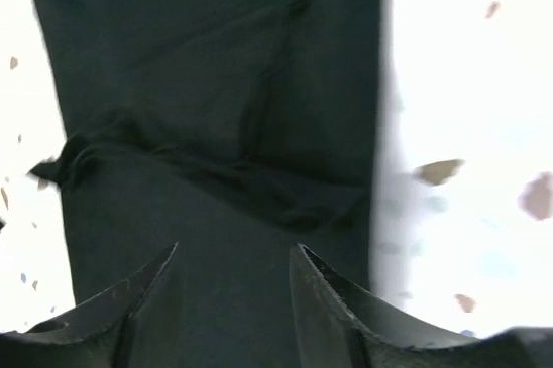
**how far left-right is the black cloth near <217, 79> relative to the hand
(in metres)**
0.011 metres to the left.

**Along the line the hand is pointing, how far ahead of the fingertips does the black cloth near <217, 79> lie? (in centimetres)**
~11.4 centimetres.

